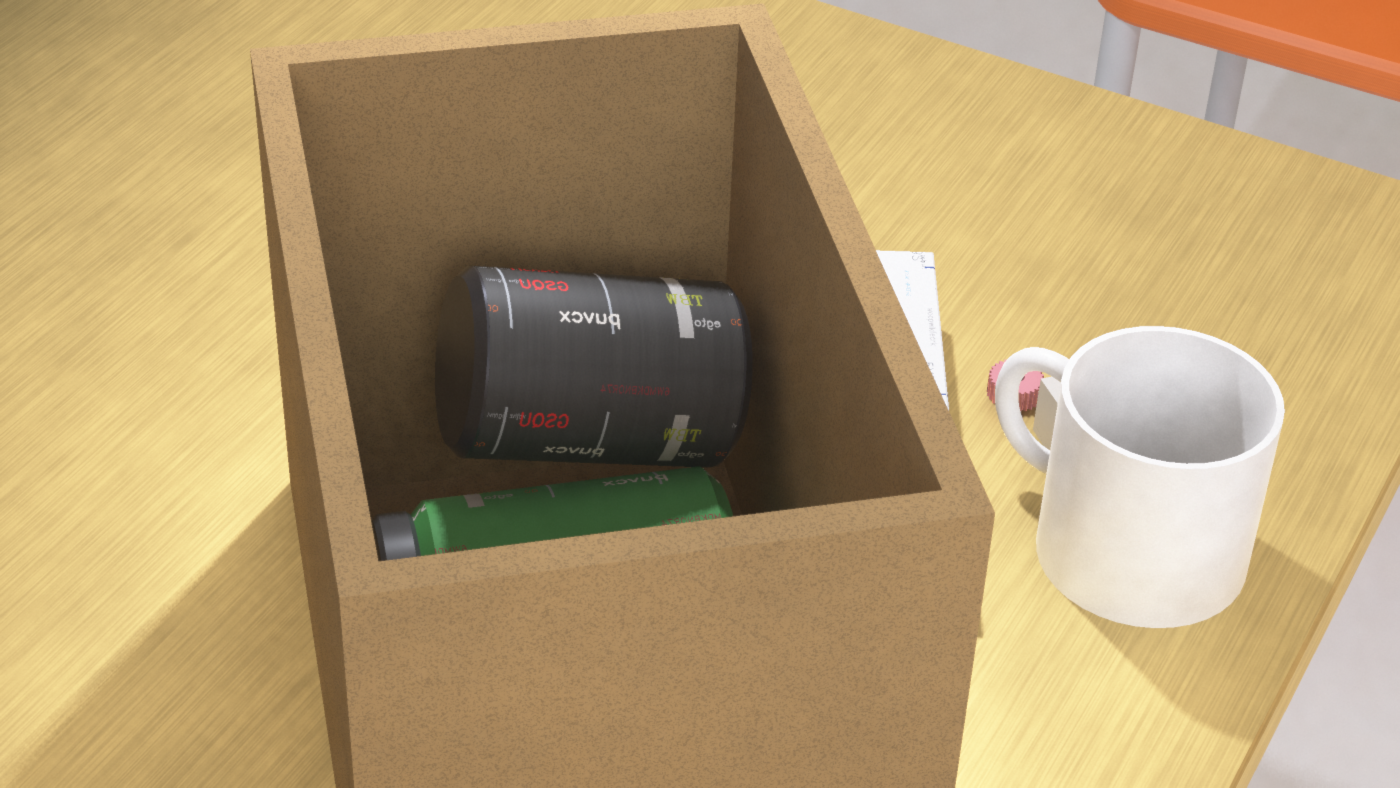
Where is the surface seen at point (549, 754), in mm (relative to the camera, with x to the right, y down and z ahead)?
(-47, 114, 809)

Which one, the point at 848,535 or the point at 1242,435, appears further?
the point at 1242,435

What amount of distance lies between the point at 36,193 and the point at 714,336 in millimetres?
445

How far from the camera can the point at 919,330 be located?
1140 mm

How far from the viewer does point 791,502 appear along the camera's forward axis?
1001 millimetres

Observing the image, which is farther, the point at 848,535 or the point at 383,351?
the point at 383,351

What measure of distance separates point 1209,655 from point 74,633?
0.461 meters

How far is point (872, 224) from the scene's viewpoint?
4.166 feet

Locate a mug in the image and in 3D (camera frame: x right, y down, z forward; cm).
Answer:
[1137, 507], at (17.4, 4.5, 102.0)

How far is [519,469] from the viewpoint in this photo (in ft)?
3.665

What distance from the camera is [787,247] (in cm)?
95.8

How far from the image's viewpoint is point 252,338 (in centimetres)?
118.5

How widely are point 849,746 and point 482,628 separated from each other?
0.142 metres

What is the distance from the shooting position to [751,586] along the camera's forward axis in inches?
30.73

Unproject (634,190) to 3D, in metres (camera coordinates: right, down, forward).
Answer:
(-0.026, -0.082, 1.035)

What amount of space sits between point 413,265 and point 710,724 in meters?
0.294

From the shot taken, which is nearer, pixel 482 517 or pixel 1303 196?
pixel 482 517

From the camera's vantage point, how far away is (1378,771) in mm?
1908
